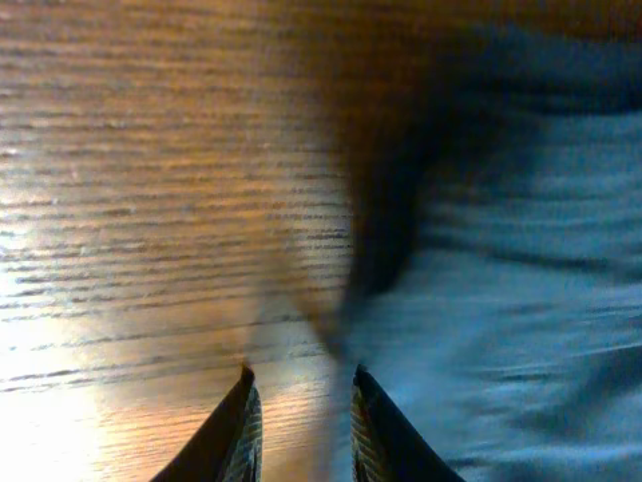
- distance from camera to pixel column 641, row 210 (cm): 9.3
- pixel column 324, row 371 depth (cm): 10.0
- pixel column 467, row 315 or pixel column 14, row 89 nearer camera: pixel column 14, row 89
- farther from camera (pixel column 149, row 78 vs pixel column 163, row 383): pixel column 163, row 383
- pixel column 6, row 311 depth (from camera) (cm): 7.0
